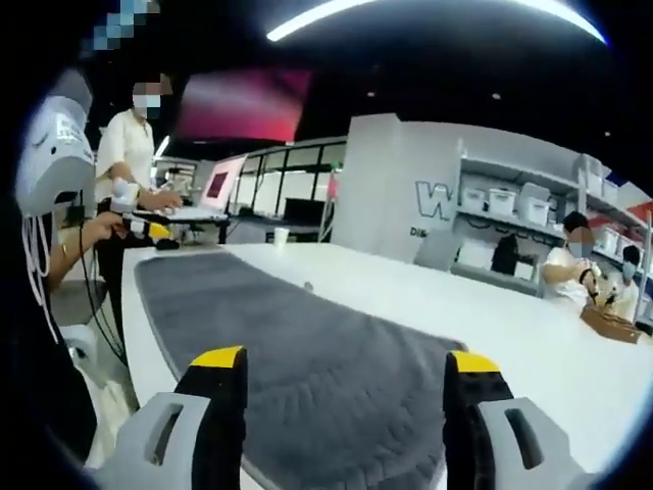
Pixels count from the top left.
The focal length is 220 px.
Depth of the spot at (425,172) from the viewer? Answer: ~2.613 metres
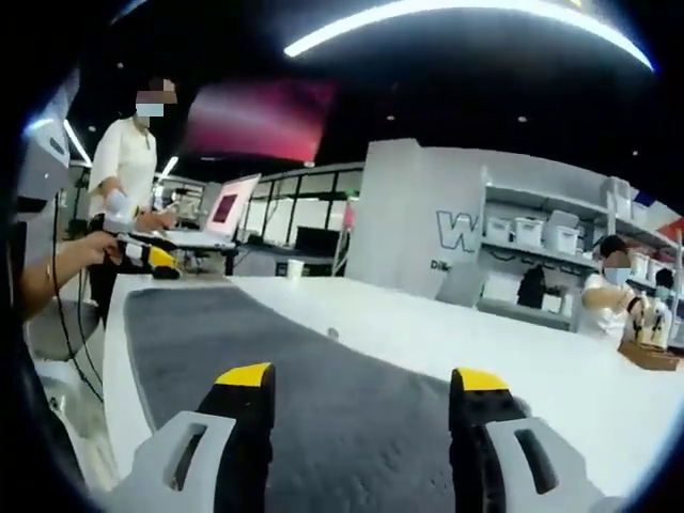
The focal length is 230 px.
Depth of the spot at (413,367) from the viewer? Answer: ~0.320 metres
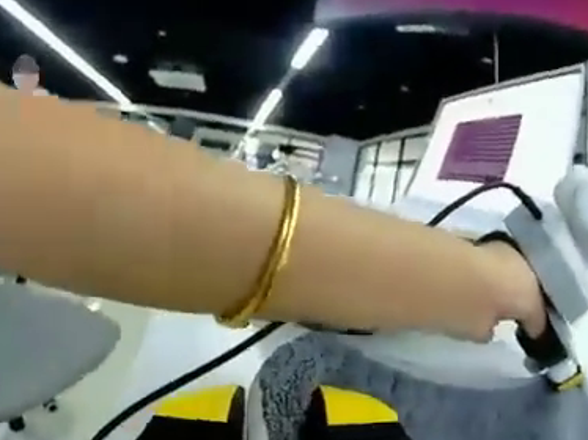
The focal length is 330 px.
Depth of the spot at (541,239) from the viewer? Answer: ~0.162 metres
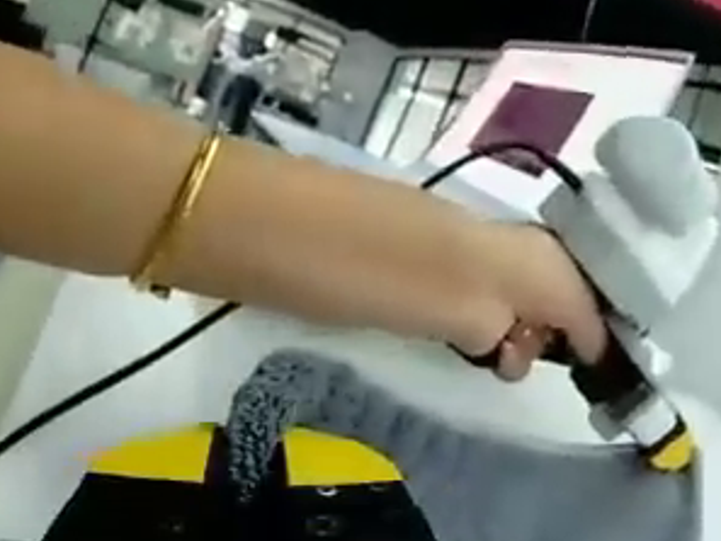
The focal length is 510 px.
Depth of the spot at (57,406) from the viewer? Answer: ~0.174 metres
